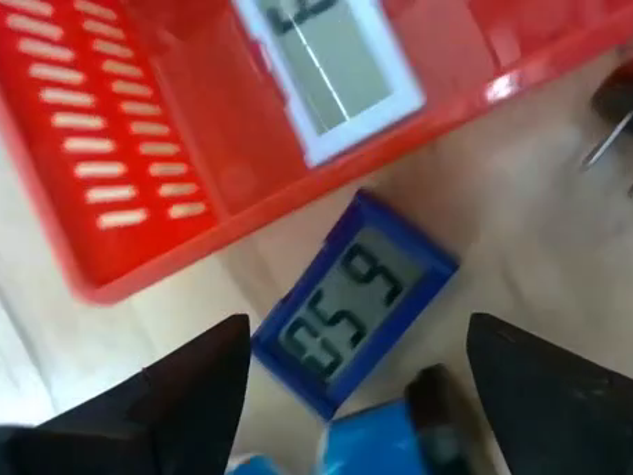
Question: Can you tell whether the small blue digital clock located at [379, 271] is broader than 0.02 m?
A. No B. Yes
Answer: B.

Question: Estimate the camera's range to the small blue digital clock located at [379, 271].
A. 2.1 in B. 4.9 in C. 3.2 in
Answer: B.

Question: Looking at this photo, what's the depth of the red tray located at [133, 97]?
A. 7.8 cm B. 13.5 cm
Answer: B.

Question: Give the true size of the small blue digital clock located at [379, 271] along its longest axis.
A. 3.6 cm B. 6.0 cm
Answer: B.

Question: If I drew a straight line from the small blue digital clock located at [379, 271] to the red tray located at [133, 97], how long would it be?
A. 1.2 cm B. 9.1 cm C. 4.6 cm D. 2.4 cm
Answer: B.

